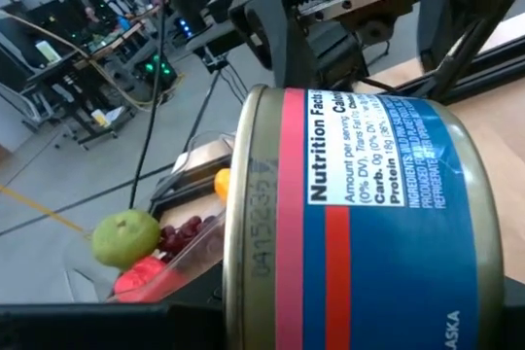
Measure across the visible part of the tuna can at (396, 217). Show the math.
Actual size ≈ 4.6 cm
Edges: (227, 217), (496, 217)
Size in the image = 496 − 227 = 269 px
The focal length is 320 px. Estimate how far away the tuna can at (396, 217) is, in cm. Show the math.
Distance from the camera = focal length × actual size ÷ size in the image = 320 × 4.6 ÷ 269 = 5.5 cm
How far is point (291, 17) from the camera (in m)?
0.199
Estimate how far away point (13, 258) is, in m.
2.570
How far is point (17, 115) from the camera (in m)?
4.084
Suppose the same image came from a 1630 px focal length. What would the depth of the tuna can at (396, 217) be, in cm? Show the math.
Distance from the camera = focal length × actual size ÷ size in the image = 1630 × 4.6 ÷ 269 = 27.9 cm
